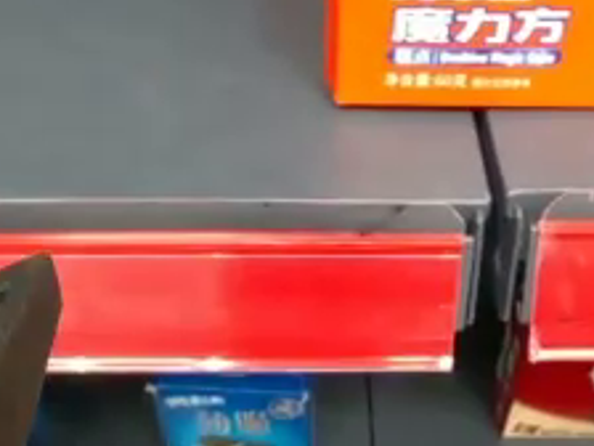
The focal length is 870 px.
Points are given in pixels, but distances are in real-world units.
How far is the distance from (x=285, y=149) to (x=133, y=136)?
45mm

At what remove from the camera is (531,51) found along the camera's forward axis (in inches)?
9.97

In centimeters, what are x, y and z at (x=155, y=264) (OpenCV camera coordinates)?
(-3.9, 1.2, 24.1)

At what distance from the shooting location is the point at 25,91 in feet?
0.91

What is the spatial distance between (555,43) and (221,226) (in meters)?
0.11

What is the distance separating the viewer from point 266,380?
52.9 centimetres

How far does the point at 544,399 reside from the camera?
0.62 m

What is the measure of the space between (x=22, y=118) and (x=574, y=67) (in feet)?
0.54

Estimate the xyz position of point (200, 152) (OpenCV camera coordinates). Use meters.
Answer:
(-0.028, -0.020, 0.256)

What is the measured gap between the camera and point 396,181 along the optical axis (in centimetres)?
24.7

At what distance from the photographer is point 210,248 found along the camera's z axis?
239mm

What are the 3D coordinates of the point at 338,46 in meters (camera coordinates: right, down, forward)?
(0.012, -0.050, 0.255)

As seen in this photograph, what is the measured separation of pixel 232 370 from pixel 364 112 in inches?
3.46

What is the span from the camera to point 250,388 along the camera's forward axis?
0.53 m

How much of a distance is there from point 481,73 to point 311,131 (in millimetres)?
53

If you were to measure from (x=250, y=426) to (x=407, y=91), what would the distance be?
0.34 meters

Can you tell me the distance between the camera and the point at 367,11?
0.25m

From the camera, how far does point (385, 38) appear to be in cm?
25.2
